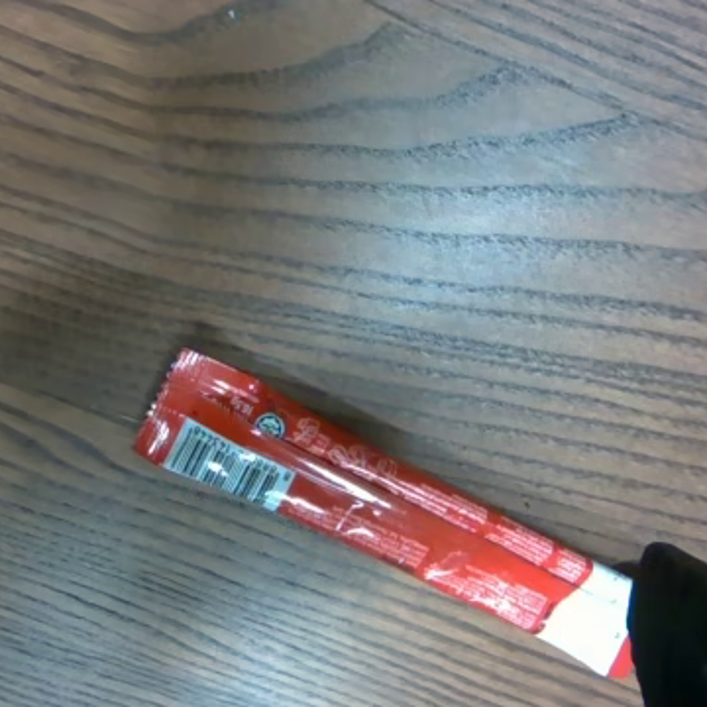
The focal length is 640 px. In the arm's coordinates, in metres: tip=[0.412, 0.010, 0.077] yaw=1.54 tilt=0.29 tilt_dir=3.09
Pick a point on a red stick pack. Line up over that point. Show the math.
Red stick pack: at (211, 438)
Where the gripper would land: (276, 438)
Gap right in the image ≈ -0.017 m
Gap up in the image ≈ -0.001 m
Image right, in the arm's axes = (cos(yaw), sin(yaw)) = (cos(1.54), sin(1.54)) = (0.031, 1.000)
Image up, in the arm's axes = (-sin(yaw), cos(yaw)) = (-1.000, 0.031)
Move = gap right · image right + gap up · image up = -0.017 · (0.031, 1.000) + (-0.001) · (-1.000, 0.031) = (0.000, -0.017) m
Goal = tip + move = (0.412, 0.010) + (0.000, -0.017) = (0.412, -0.007) m
Distance to move = √(0.000² + (-0.017)²) = 0.017 m
Lined up before the move (within 0.02 m)? 0.017 < 0.02, so yes
